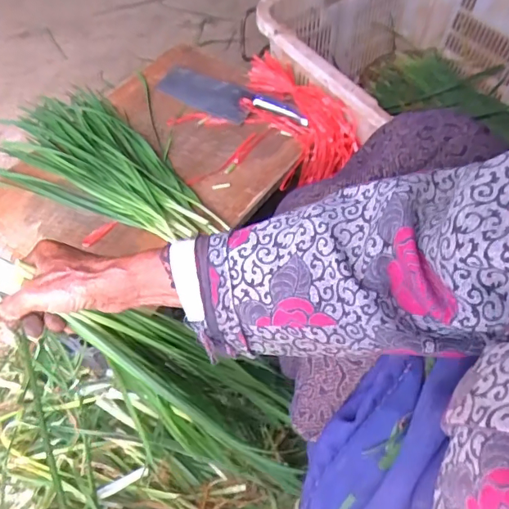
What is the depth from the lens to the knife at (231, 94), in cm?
85.0
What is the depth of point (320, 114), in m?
0.782
